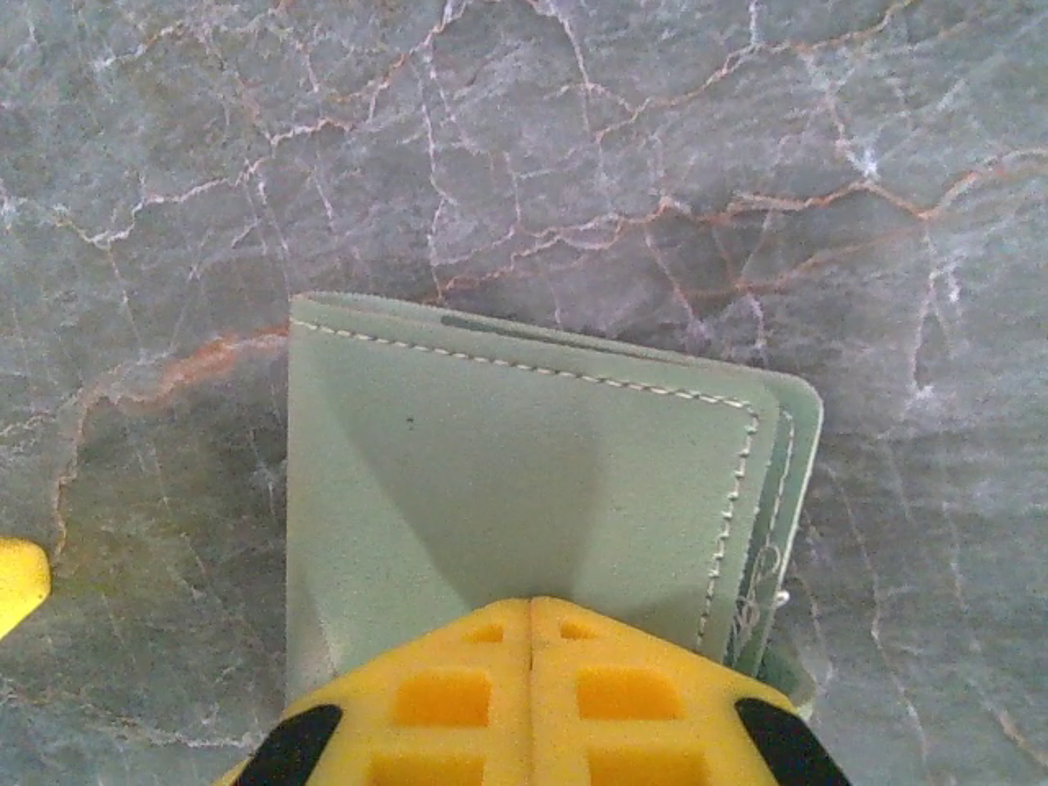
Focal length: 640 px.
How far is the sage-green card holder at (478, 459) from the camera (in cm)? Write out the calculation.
True size: about 7.7 cm
Opposite edges: (289, 494), (800, 502)
Size in pixels = sqrt((800 - 289)^2 + (502 - 494)^2) = 511 px
Distance from the camera = focal length * true size / size in pixels = 640 * 7.7 / 511 = 9.6 cm
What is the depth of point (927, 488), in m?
0.088
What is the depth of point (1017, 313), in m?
0.081
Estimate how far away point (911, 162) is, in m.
0.081
